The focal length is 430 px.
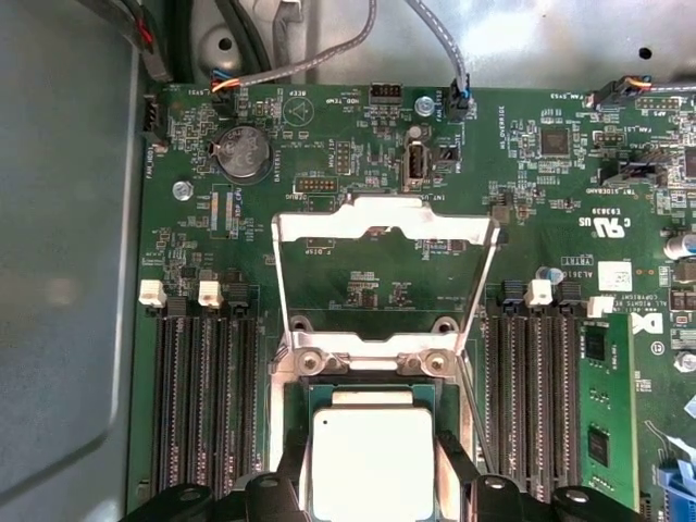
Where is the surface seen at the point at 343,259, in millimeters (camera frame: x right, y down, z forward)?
(-2, -3, 167)

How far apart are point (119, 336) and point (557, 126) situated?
0.188 meters

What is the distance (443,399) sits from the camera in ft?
0.529

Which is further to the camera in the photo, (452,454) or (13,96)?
(452,454)

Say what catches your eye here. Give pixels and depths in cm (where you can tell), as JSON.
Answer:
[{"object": "green motherboard", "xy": [544, 196], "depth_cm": 16.9}, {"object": "cpu cover", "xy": [381, 225]}]

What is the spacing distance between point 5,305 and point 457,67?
0.456 feet

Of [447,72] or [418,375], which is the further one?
[447,72]

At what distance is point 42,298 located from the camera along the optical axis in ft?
0.388

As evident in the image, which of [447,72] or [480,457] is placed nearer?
[480,457]

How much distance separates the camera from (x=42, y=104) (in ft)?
0.383

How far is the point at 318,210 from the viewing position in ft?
0.552

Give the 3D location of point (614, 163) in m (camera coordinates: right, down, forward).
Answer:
(0.107, -0.041, 0.170)

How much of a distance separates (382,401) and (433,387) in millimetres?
20

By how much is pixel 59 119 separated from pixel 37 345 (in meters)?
0.065

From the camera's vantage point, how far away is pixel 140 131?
0.545ft

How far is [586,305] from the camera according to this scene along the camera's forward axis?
150mm

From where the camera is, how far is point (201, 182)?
0.553 ft

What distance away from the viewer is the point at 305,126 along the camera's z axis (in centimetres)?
17.1
